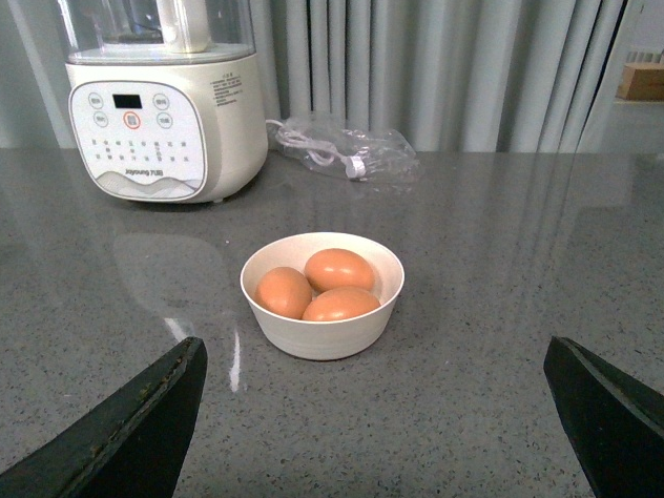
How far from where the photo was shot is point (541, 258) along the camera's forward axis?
1.345 feet

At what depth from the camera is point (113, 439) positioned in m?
0.065

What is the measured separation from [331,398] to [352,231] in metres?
0.232

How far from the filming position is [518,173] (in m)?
0.621

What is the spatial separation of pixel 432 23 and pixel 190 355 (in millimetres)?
686

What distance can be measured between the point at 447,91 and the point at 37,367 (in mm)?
662

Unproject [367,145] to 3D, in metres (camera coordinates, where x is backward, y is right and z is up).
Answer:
(-0.608, 0.051, 0.150)

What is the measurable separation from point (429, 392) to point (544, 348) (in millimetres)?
100

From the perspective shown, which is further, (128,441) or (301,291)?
(301,291)

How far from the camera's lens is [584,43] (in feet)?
2.039

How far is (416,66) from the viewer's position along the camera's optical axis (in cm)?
68.3

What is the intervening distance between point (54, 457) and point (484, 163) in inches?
27.18

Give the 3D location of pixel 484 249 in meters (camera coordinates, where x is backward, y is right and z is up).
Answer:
(-0.426, 0.156, -0.001)

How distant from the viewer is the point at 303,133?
2.241ft

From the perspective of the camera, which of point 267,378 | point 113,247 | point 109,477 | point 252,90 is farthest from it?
point 252,90

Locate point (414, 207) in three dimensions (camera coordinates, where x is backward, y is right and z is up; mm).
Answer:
(-519, 102, 51)

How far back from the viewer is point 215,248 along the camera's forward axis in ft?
1.419

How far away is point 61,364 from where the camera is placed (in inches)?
11.51

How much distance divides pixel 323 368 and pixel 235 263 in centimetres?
16.4

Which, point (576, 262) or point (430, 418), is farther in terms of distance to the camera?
point (576, 262)

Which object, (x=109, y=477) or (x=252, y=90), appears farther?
(x=252, y=90)

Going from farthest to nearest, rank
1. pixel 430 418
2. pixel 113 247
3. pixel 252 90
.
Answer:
pixel 252 90 → pixel 113 247 → pixel 430 418

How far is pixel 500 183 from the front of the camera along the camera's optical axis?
0.589m
